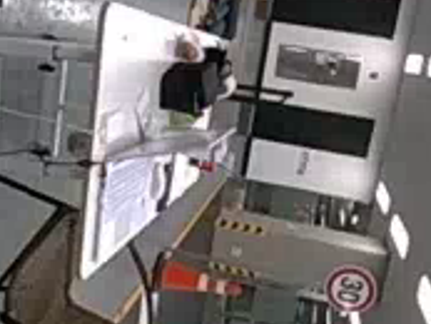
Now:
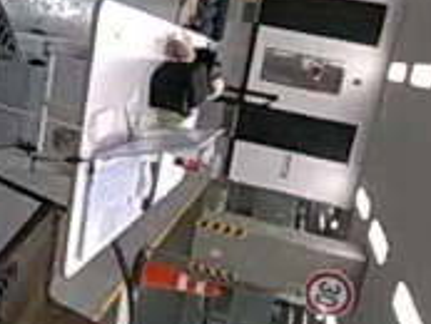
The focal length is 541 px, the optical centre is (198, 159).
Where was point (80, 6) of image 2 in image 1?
[91, 10]
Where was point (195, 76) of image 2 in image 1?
[205, 75]
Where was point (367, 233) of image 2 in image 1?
[388, 227]
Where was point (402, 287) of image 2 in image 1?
[425, 281]
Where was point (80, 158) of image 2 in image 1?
[92, 161]
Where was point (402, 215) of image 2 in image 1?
[421, 210]
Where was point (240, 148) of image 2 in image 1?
[257, 146]
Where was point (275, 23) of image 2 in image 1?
[288, 19]
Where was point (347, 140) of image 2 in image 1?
[365, 135]
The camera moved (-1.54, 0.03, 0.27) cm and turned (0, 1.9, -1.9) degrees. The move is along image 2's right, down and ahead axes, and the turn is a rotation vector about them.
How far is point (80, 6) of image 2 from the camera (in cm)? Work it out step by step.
In image 1: (91, 10)
Lens distortion: small
Corrected for the turn = (91, 10) rotated by (0, -1.9, 1.9) degrees = (77, 5)
Disparity in x = 77 - 80 = -3 px, too small to triangulate
Depth by eye: about 275.4 cm
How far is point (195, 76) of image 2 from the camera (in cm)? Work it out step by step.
In image 1: (205, 75)
Lens distortion: small
Corrected for the turn = (205, 75) rotated by (0, -1.9, 1.9) degrees = (190, 75)
Disparity in x = 190 - 195 = -5 px, too small to triangulate
Depth by eye: about 154.2 cm
